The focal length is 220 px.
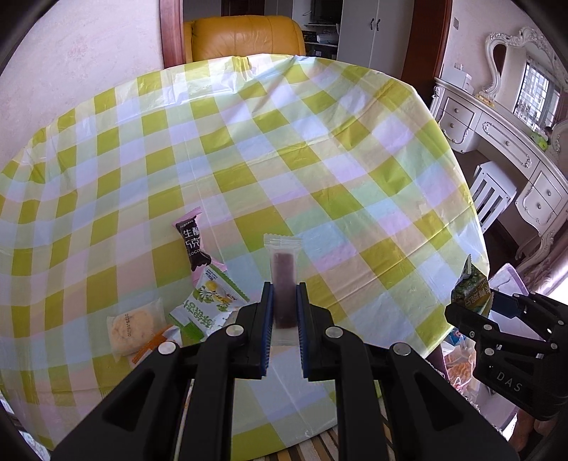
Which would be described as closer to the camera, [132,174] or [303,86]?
[132,174]

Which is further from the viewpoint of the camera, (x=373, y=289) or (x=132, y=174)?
(x=132, y=174)

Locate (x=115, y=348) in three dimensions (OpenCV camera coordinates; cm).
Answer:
(-16.9, 11.3, 14.8)

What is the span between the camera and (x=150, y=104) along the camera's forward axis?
0.343 metres

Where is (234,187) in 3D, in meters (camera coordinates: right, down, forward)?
(-0.073, -0.071, 0.309)

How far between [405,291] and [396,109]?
297 mm

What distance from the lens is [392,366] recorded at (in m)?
0.056

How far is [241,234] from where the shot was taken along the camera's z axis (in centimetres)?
25.6

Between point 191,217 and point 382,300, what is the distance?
0.225 m

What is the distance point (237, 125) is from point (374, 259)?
34.3 centimetres

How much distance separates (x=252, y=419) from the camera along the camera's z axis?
0.136 meters

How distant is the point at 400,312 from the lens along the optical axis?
20.1 centimetres

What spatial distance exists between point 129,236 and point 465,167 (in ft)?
6.665

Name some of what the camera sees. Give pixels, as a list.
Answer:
- clear-wrapped dark bar [283,284]

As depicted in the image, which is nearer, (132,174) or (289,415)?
(289,415)

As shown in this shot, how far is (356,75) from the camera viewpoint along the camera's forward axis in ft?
1.110

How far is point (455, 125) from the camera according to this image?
0.889 m

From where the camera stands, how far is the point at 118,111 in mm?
312
